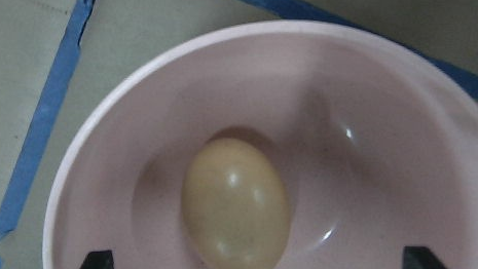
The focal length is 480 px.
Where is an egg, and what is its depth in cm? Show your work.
Position in the image: (233, 197)
Edge pixels: (181, 209), (288, 209)
Size in the image = 288 - 181 = 107 px
Actual size ≈ 4.3 cm
Distance = focal length * actual size / size in the image = 480 * 4.3 / 107 = 19.3 cm
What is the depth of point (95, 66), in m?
0.21
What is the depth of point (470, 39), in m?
0.20
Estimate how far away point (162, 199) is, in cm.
20.4
